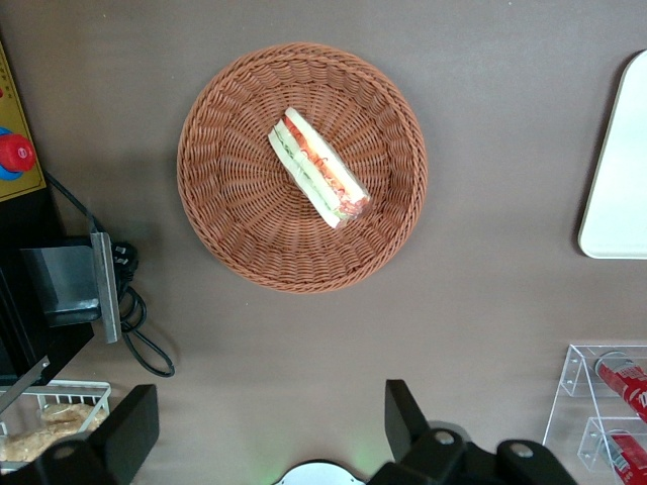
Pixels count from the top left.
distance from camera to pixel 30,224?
About 48.0 centimetres.

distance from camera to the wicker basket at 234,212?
About 52.0 centimetres.

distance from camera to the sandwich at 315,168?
About 41.7 centimetres.

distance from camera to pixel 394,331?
About 60.2 centimetres.

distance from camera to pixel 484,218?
About 53.7 centimetres.

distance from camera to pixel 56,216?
About 52.9 centimetres.

